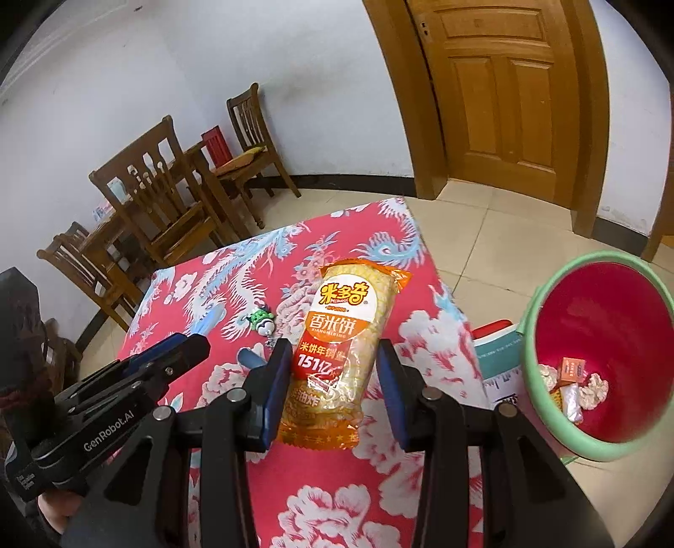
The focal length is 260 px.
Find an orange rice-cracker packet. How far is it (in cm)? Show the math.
Position in the image: (343, 337)
Edge pixels: (298, 342), (373, 366)
Size in pixels = sqrt((373 - 298)**2 + (366 - 342)**2) = 79 px
Real size ~ 3.6 cm
Depth = focal length * real size / size in pixels = 260 * 3.6 / 79 = 11.8 cm
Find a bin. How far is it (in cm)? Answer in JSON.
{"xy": [544, 304], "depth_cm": 22.4}
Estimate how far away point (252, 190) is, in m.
2.30
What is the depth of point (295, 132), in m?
1.54
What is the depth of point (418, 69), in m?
0.90
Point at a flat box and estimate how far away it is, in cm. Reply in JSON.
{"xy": [497, 350], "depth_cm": 43.3}
